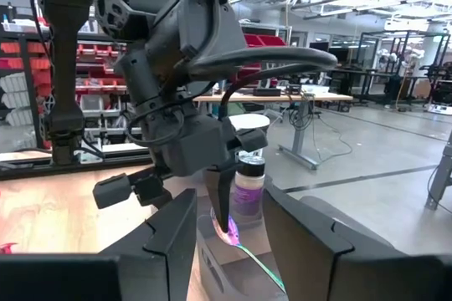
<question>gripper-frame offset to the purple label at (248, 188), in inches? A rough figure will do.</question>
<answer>right: 2 inches / down: 6 inches / forward: 11 inches</answer>
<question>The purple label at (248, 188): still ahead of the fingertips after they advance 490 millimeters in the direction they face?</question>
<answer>nope</answer>
